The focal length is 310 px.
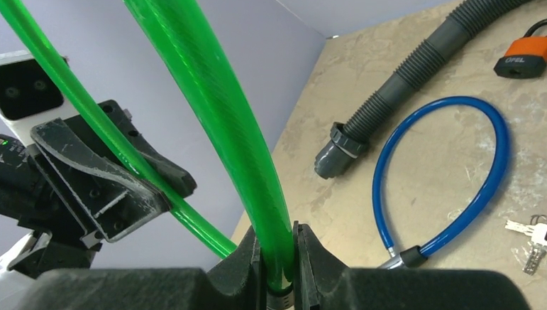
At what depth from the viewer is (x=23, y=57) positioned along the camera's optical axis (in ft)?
0.770

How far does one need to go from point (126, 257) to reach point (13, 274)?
1.557 feet

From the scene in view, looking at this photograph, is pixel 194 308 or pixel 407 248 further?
pixel 407 248

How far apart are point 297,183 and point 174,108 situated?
1.148 feet

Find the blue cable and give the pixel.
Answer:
[444, 102]

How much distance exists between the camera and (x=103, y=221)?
0.740 feet

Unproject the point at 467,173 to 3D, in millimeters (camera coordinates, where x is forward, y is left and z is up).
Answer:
(349, -228, -21)

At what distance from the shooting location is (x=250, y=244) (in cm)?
11.0

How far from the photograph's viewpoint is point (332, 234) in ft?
1.637

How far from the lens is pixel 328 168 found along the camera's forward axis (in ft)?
1.706

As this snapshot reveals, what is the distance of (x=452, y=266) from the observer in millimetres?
320

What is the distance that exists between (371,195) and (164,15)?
43.7cm

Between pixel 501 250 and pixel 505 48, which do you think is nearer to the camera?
pixel 501 250

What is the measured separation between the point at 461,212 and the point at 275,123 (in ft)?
1.891

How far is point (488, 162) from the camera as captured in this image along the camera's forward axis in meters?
0.335

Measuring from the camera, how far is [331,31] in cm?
81.7

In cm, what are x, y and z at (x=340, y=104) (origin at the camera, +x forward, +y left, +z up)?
(64.8, -14.2, 10.6)

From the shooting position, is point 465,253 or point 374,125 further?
point 374,125
